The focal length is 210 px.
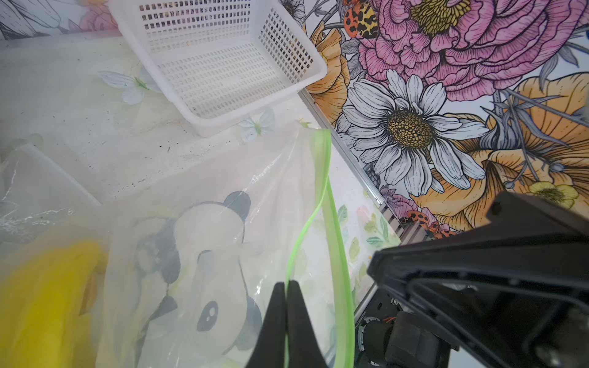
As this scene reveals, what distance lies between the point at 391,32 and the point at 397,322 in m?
0.509

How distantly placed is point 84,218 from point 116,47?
1.068 feet

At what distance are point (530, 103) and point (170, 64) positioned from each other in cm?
66.7

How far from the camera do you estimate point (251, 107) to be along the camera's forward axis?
359mm

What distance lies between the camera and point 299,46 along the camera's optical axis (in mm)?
503

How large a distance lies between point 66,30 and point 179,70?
0.685 ft

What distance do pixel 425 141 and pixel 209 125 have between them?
1.534 feet

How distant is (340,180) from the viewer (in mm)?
518

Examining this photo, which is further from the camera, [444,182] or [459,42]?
[444,182]

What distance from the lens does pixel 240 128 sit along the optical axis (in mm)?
459

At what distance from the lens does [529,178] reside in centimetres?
37.7

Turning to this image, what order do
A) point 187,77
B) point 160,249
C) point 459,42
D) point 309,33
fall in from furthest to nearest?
point 309,33 → point 187,77 → point 459,42 → point 160,249

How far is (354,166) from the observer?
0.579m

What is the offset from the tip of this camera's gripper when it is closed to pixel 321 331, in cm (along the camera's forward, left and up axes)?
(27.9, -6.0, -21.0)

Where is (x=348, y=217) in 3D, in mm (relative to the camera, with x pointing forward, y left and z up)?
(487, -142, -87)

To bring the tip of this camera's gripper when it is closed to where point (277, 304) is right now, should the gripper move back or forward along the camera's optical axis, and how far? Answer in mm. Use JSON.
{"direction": "back", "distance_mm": 17}

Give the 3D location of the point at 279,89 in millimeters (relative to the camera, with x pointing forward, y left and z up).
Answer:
(539, 23, 216)

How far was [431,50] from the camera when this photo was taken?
1.309 feet

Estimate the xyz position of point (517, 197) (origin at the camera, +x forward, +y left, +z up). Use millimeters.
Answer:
(120, -133, -10)

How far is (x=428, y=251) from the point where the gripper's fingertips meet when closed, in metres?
0.071

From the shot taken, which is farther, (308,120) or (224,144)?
(308,120)

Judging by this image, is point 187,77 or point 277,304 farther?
point 187,77

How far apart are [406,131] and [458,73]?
13.9cm

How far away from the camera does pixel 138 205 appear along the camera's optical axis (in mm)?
332

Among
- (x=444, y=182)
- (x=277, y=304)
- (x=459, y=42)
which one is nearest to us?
(x=277, y=304)

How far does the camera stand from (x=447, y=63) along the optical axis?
391 millimetres

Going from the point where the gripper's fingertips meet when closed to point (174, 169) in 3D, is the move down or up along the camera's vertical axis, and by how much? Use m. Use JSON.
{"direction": "up", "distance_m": 0.065}
